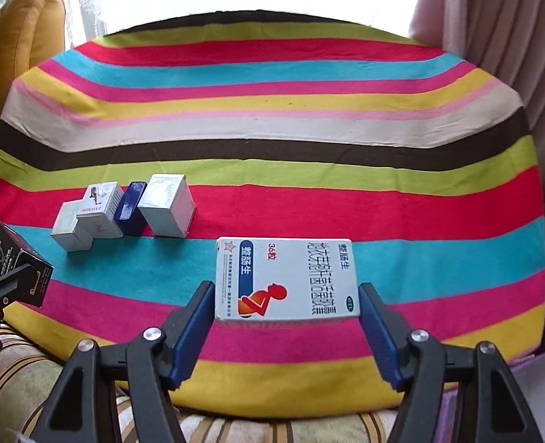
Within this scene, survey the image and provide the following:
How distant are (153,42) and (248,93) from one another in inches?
11.52

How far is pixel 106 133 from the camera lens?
1.093ft

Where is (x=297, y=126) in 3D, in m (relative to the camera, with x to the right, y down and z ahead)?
(0.033, -0.132, 0.330)

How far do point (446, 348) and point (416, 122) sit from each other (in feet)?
1.214

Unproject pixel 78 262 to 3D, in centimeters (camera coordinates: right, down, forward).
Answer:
(-20.3, 4.3, 20.0)

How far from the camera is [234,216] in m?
0.237

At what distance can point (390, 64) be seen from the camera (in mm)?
384

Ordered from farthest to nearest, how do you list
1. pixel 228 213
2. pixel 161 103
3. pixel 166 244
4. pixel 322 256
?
pixel 161 103
pixel 228 213
pixel 166 244
pixel 322 256

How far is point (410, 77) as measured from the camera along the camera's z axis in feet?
1.188

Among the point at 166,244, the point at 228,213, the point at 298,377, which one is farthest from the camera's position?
the point at 228,213

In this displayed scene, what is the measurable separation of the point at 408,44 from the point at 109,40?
69.5 cm

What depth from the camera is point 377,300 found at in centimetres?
9.2

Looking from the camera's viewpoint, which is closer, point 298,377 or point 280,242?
point 280,242

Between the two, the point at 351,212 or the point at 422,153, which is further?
the point at 422,153

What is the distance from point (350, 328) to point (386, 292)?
4.7 centimetres

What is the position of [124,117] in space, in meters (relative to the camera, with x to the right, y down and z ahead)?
(-0.263, -0.180, 0.358)

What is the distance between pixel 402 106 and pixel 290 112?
0.621 ft

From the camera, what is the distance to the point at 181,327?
0.078m

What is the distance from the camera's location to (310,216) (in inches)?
9.43

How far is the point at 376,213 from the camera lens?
0.797ft

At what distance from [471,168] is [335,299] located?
30.9 cm

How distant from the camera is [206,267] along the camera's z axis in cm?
20.5

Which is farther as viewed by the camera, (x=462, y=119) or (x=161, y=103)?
(x=161, y=103)
